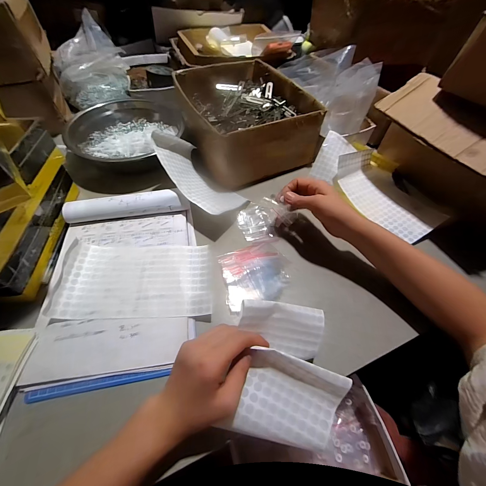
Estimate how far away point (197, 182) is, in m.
0.440
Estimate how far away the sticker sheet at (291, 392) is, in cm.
26.8
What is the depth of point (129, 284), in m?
0.373
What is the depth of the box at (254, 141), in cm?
59.0
